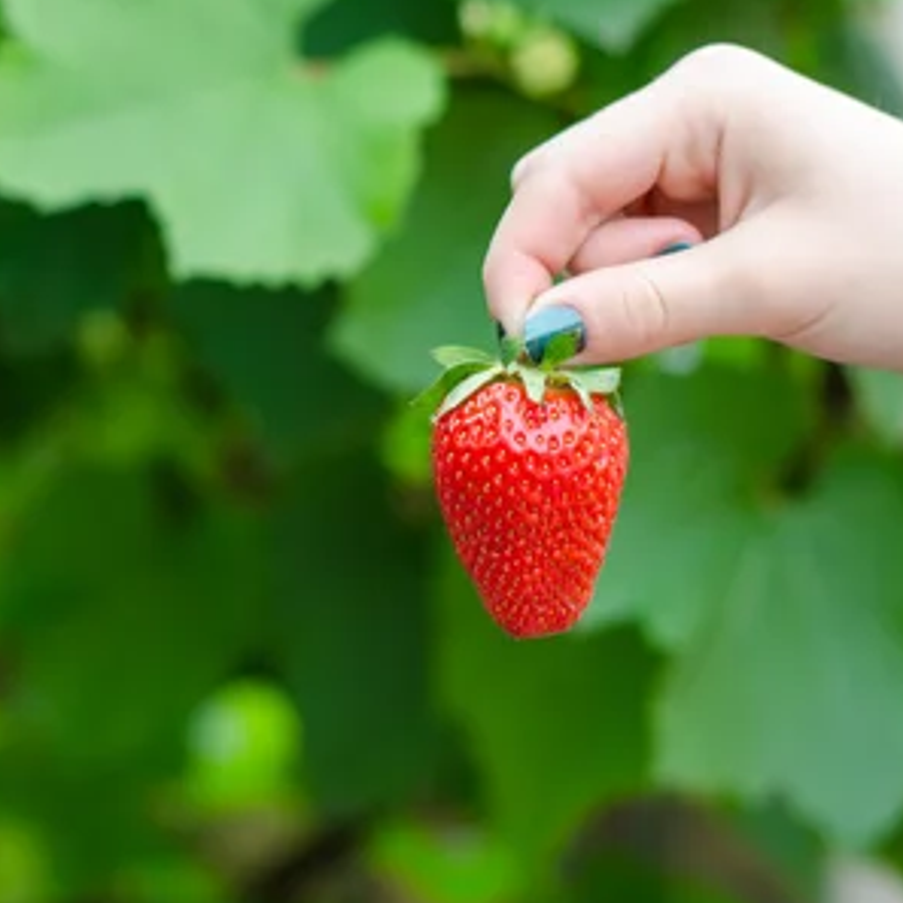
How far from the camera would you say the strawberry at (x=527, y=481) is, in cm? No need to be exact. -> 59 centimeters
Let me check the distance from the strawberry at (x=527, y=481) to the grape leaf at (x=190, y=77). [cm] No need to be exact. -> 30 centimeters
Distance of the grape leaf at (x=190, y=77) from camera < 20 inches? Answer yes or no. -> No
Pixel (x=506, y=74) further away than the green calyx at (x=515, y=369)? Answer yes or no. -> Yes
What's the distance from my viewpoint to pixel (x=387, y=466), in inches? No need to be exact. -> 46 inches
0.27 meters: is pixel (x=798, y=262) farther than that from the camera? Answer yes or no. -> Yes
